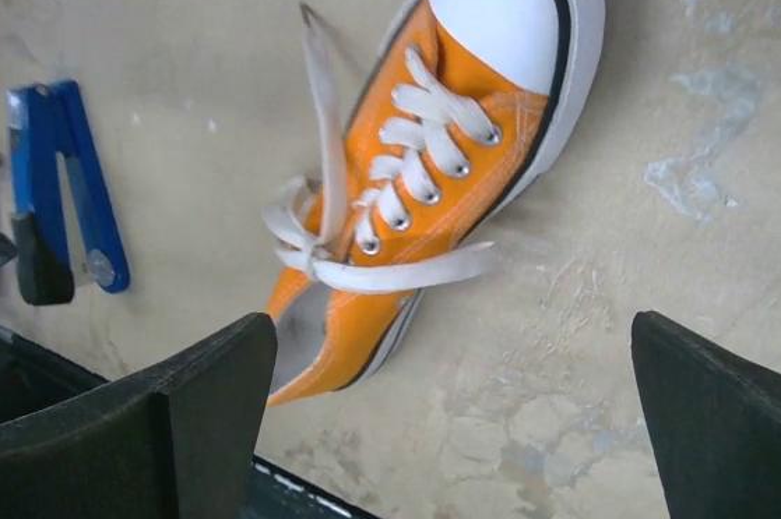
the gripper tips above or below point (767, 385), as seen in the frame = above
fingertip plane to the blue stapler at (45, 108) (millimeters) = 242
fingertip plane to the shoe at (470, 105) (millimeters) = 100
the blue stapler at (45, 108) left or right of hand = left
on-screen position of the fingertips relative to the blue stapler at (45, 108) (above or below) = below
